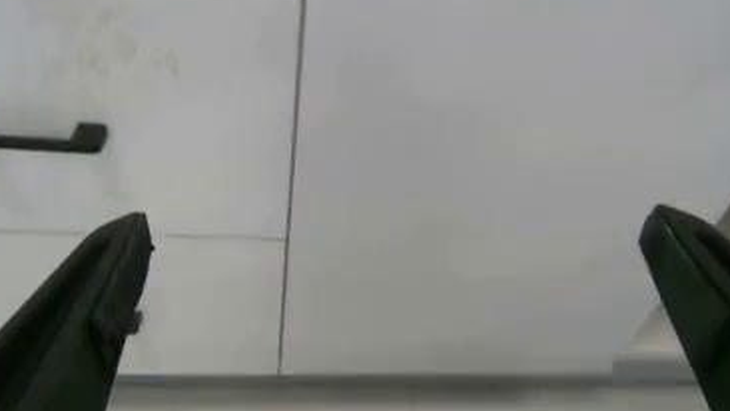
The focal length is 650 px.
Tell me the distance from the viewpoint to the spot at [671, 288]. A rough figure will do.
0.12 m
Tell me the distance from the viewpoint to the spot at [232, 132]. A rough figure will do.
0.48 m
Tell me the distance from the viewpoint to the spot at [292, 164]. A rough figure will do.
0.51 m
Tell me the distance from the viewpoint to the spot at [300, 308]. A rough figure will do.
0.62 m
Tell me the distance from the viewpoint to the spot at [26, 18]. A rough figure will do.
0.42 m
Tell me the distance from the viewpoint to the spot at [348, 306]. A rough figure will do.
0.62 m
